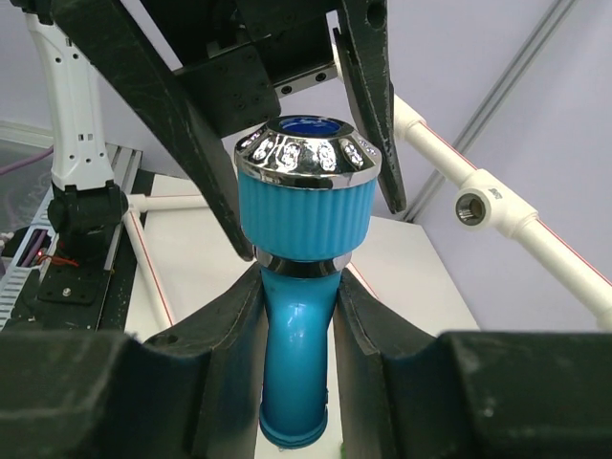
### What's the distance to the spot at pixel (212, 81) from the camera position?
Estimated at 0.180 m.

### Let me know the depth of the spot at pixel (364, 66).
Roughly 0.150 m.

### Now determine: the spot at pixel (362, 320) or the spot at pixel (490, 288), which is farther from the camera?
The more distant is the spot at pixel (490, 288).

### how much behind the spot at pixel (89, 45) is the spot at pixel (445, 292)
by 0.730 m

